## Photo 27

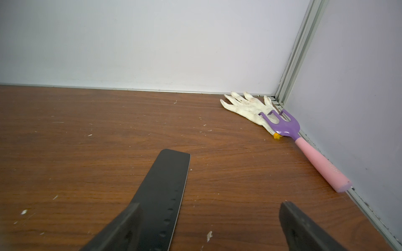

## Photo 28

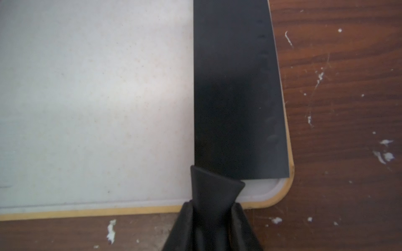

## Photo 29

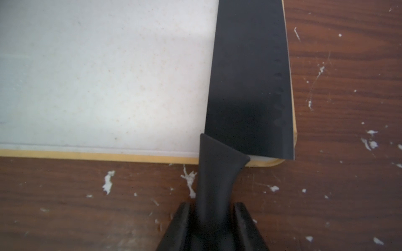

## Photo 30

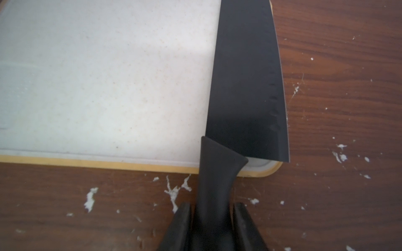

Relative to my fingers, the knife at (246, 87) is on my right.
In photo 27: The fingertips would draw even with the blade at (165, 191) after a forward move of 8.1 cm.
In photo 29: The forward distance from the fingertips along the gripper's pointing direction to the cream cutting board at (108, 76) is 5.8 cm.
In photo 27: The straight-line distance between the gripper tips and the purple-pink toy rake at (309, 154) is 27.0 cm.
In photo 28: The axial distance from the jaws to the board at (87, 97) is 5.4 cm.
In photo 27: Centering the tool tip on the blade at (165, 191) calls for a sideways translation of 6.0 cm left.
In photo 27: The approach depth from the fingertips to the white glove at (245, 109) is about 32.0 cm.
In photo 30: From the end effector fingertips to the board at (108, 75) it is 13.1 cm.
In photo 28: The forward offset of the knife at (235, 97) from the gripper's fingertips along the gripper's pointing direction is 4.3 cm.
